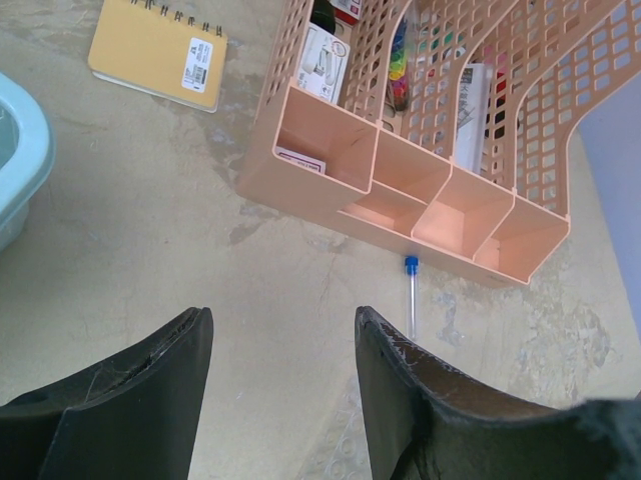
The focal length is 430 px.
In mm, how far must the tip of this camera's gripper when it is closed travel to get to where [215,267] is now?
219

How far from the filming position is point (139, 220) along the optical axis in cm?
33.4

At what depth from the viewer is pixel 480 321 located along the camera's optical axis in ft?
1.58

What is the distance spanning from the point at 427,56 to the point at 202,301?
1.186ft

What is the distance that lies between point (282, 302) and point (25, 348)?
19.2 cm

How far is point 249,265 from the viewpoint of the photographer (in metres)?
0.37

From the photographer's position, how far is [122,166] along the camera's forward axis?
337mm

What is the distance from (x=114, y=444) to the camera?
0.07 m

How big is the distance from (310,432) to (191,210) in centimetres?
21.2

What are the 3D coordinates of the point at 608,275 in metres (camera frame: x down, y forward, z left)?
(0.051, 0.620, -0.408)

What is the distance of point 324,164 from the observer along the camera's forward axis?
409 millimetres

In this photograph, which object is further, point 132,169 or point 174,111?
point 174,111

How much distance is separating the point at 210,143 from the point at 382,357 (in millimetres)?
319

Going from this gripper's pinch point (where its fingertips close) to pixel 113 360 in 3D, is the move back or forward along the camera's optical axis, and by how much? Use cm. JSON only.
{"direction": "back", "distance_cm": 5.5}

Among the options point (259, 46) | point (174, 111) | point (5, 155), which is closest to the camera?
point (5, 155)

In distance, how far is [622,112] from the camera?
0.63 m

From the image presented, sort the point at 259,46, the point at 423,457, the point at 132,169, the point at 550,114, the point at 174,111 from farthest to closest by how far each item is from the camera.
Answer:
the point at 550,114, the point at 259,46, the point at 174,111, the point at 132,169, the point at 423,457

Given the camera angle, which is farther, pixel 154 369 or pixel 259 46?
pixel 259 46

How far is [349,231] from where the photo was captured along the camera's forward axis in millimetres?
412

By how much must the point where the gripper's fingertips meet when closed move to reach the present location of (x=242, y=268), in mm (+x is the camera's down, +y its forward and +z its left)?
(-2, 218, 53)

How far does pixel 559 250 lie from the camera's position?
579 millimetres

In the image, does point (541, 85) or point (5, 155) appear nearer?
point (5, 155)

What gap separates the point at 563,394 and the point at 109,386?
0.57 m

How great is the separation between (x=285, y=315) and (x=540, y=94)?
0.41 m

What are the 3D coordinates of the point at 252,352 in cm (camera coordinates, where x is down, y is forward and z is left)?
(9.3, 35.3, 5.6)

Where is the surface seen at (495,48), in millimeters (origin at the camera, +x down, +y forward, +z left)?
(-226, 513, -205)

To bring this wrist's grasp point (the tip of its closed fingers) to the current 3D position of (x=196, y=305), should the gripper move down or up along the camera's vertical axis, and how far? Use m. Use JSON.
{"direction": "down", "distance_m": 0.026}
